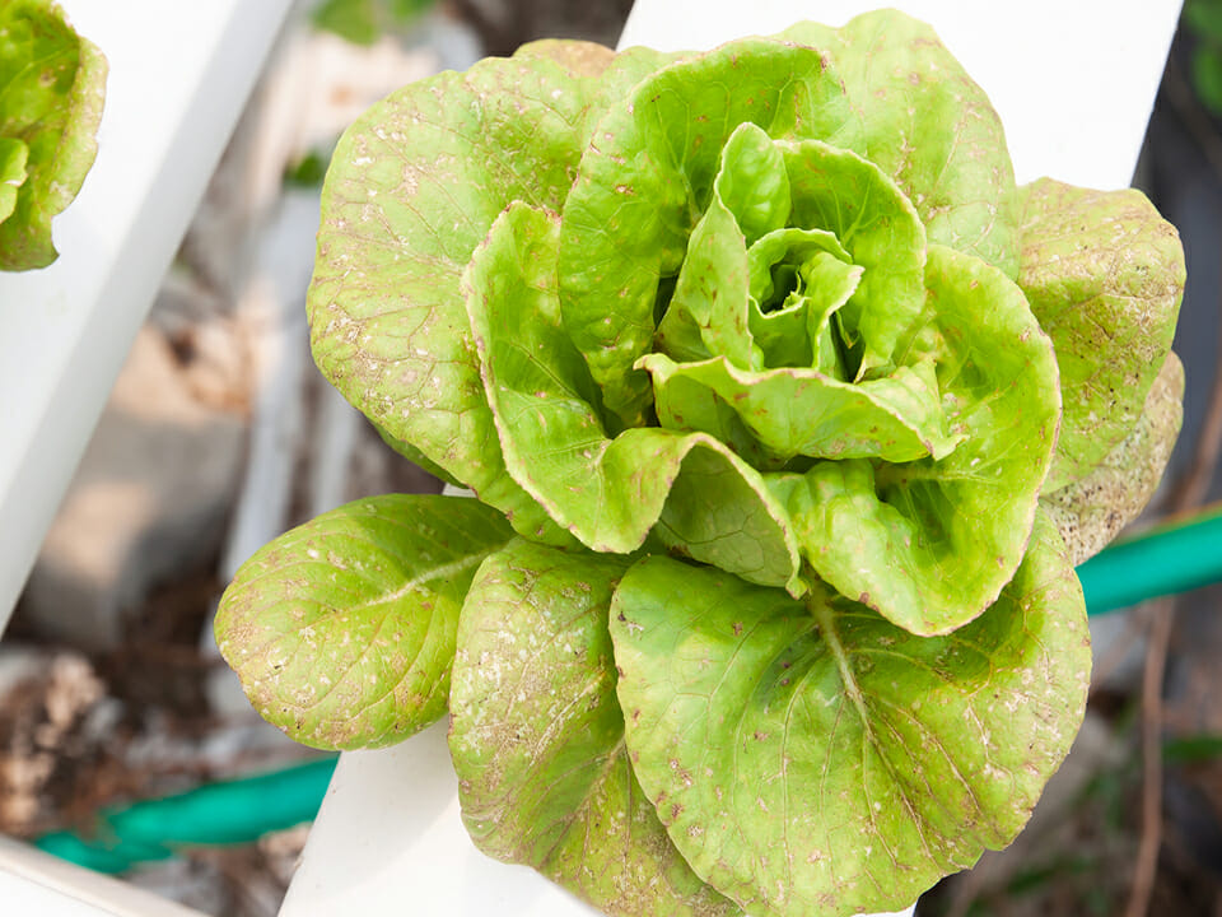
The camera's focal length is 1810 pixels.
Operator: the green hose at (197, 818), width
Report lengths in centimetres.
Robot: Somewhere near 1.6 cm.
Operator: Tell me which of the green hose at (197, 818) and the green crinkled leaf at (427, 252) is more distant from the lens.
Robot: The green hose is more distant.
